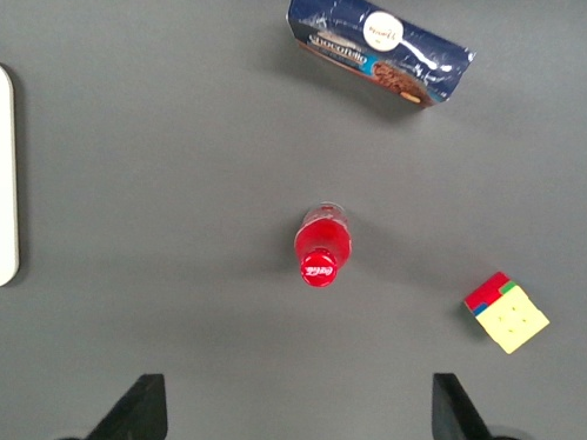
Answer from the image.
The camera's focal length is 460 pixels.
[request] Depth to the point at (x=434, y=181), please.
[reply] Approx. 0.500 m
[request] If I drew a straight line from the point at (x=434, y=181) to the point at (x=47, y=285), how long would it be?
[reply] Approx. 0.477 m
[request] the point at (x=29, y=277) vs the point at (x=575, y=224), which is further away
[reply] The point at (x=29, y=277)
